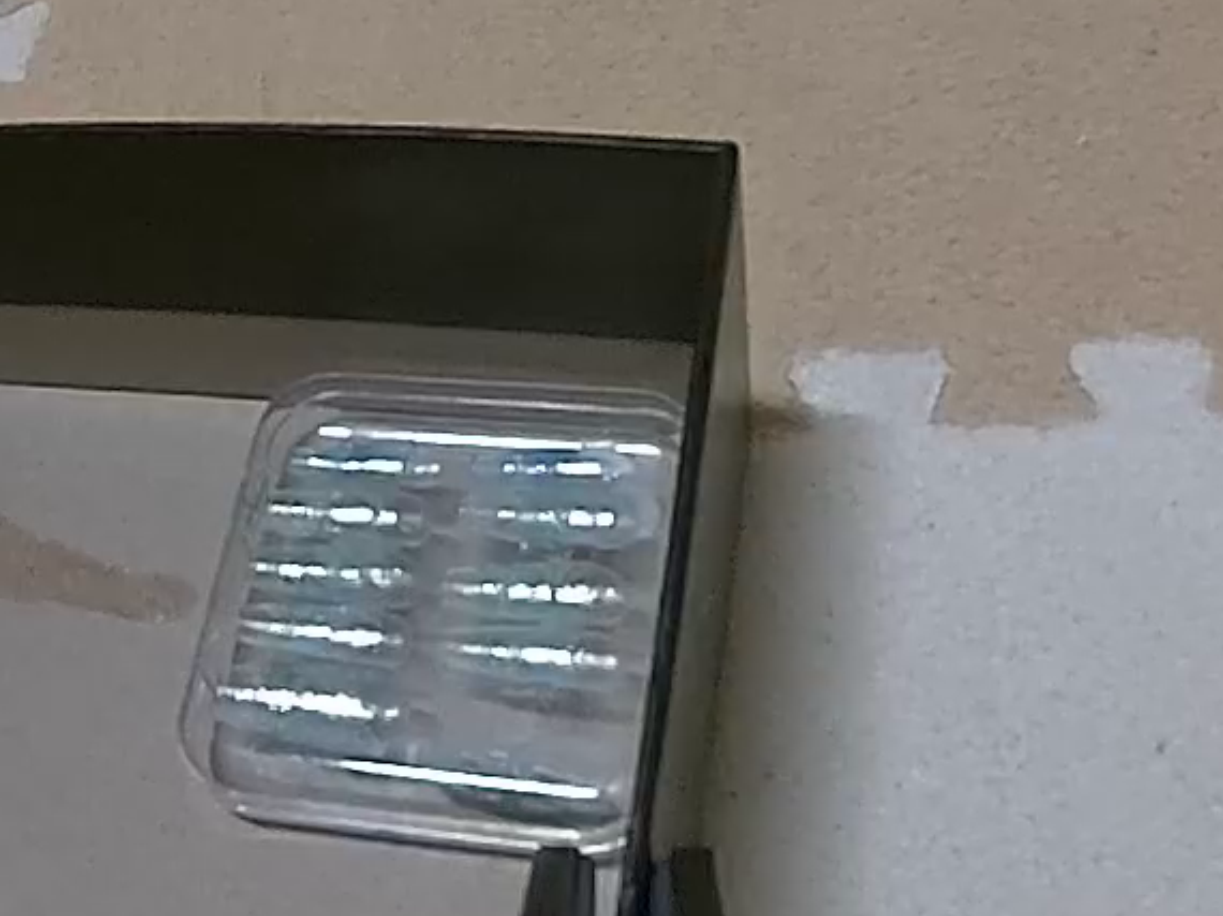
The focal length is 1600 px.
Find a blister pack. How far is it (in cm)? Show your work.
Position in the image: (453, 608)
Opposite edges: (400, 841), (463, 377)
Size in pixels = sqrt((463 - 400)**2 + (841 - 377)**2) = 468 px
True size ~ 7.4 cm
Depth = focal length * true size / size in pixels = 1600 * 7.4 / 468 = 25.3 cm
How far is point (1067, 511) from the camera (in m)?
0.251
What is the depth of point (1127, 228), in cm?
27.9
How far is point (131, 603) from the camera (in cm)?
25.1
